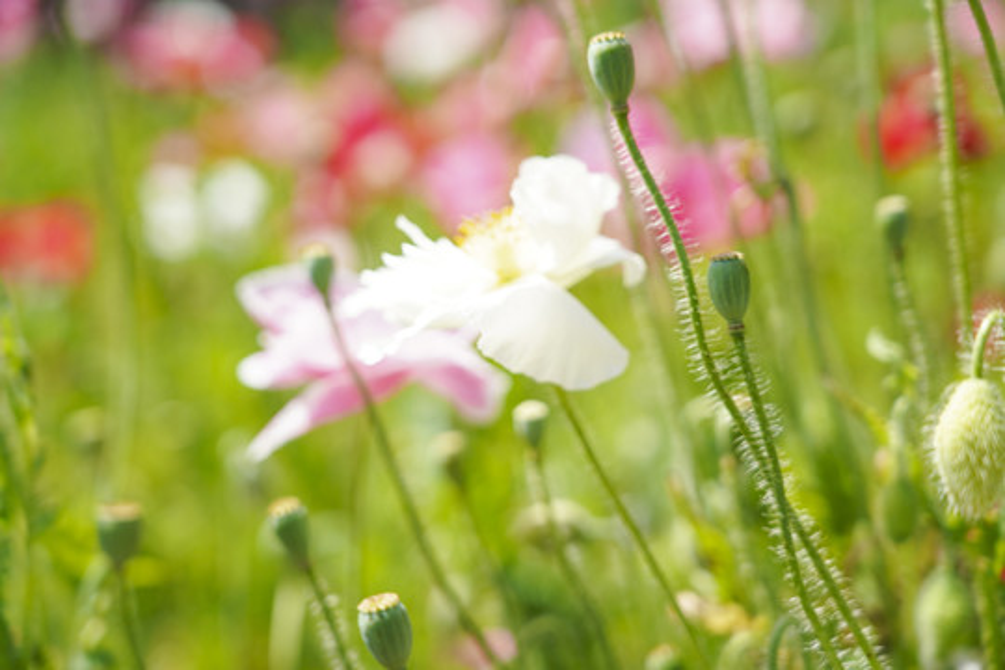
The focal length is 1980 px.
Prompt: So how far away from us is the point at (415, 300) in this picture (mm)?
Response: 456

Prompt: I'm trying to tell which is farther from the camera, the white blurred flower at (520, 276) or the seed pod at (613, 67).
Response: white blurred flower

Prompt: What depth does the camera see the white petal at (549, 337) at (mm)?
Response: 433

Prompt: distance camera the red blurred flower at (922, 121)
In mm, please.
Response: 767

